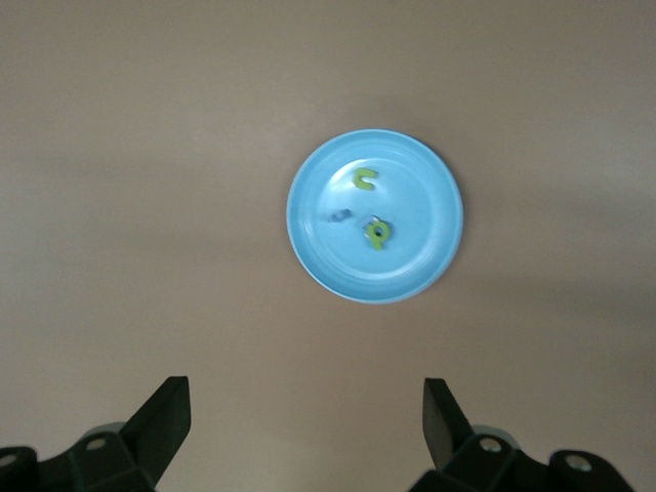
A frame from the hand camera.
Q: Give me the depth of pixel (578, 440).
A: 476 millimeters.
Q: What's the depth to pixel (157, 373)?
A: 595 millimeters.
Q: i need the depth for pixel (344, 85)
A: 457 millimeters.
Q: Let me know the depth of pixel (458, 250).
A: 464 millimeters.
